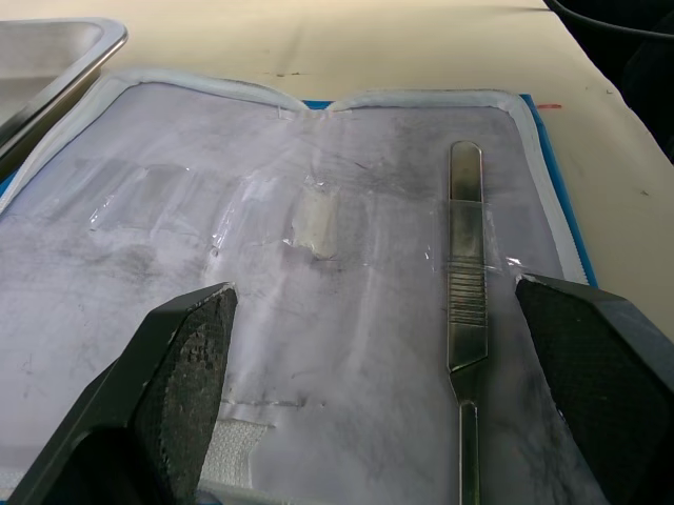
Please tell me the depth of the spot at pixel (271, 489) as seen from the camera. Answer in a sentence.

Relative to the camera, the spot at pixel (271, 489) sits at a depth of 7.6 cm.

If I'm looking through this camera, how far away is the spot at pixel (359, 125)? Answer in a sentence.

The distance from the camera to the spot at pixel (359, 125) is 16.5 cm.

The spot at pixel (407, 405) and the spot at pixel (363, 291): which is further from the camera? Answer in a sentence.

Measured from the camera, the farther of the spot at pixel (407, 405) and the spot at pixel (363, 291) is the spot at pixel (363, 291).

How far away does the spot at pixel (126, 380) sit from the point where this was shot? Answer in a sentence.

The distance from the camera to the spot at pixel (126, 380) comes out to 6.0 cm.

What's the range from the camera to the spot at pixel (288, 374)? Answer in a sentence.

The distance between the lens and the spot at pixel (288, 374) is 9.2 cm.

